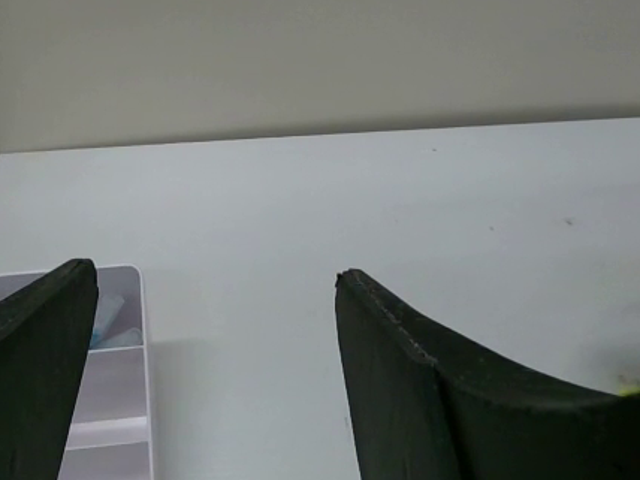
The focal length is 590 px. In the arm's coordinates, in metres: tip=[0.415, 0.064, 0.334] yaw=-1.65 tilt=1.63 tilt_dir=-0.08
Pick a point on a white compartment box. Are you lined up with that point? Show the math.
White compartment box: at (109, 449)
Going straight down, the gripper lands: below the picture
Offset right in the picture ≈ -0.066 m
Offset up in the picture ≈ 0.043 m
Picture right, in the arm's axes = (cos(yaw), sin(yaw)) = (cos(-1.65), sin(-1.65)) = (-0.079, -0.997)
Picture up, in the arm's axes = (-sin(yaw), cos(yaw)) = (0.997, -0.079)
Move = offset right · picture right + offset up · picture up = -0.066 · (-0.079, -0.997) + 0.043 · (0.997, -0.079) = (0.048, 0.062) m
Target = tip + move = (0.415, 0.064) + (0.048, 0.062) = (0.463, 0.126) m
Distance to move = √(0.048² + 0.062²) = 0.078 m
Lined up (within 0.02 m)? 0.078 ≥ 0.02, so no
